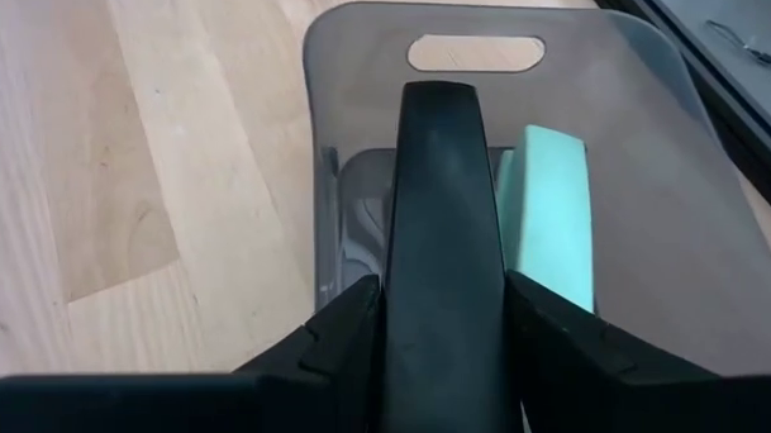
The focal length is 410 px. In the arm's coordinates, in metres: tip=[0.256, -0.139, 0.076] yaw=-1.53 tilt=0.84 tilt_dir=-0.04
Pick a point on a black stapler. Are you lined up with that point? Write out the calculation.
Black stapler: at (448, 253)
Spot straight below the gripper: (437, 289)
Gap right in the image ≈ 0.001 m
Gap up in the image ≈ 0.006 m
Image right, in the arm's axes = (cos(yaw), sin(yaw)) = (cos(-1.53), sin(-1.53)) = (0.041, -0.999)
Image up, in the arm's axes = (-sin(yaw), cos(yaw)) = (0.999, 0.041)
Move = gap right × image right + gap up × image up = 0.001 × (0.041, -0.999) + 0.006 × (0.999, 0.041) = (0.006, -0.001) m
Target = tip + move = (0.256, -0.139) + (0.006, -0.001) = (0.262, -0.140) m
Distance to move = √(0.006² + (-0.001)²) = 0.006 m
Lined up (within 0.02 m)? 0.006 < 0.02, so yes
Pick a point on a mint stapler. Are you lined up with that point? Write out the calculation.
Mint stapler: at (547, 205)
Spot straight below the gripper: (437, 289)
Gap right in the image ≈ 0.049 m
Gap up in the image ≈ 0.044 m
Image right, in the arm's axes = (cos(yaw), sin(yaw)) = (cos(-1.53), sin(-1.53)) = (0.041, -0.999)
Image up, in the arm's axes = (-sin(yaw), cos(yaw)) = (0.999, 0.041)
Move = gap right × image right + gap up × image up = 0.049 × (0.041, -0.999) + 0.044 × (0.999, 0.041) = (0.046, -0.047) m
Target = tip + move = (0.256, -0.139) + (0.046, -0.047) = (0.302, -0.186) m
Distance to move = √(0.046² + (-0.047)²) = 0.066 m
Lined up (within 0.02 m)? 0.066 ≥ 0.02, so no
